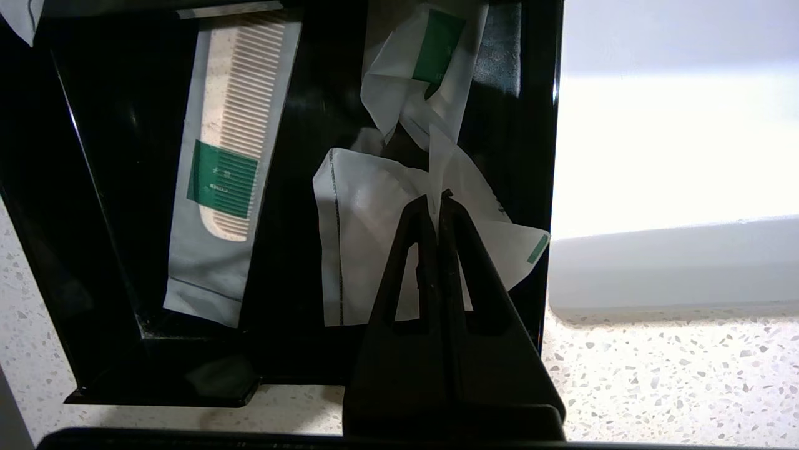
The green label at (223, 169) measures 2.7 cm across.
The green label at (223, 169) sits 17.6 cm from the camera.
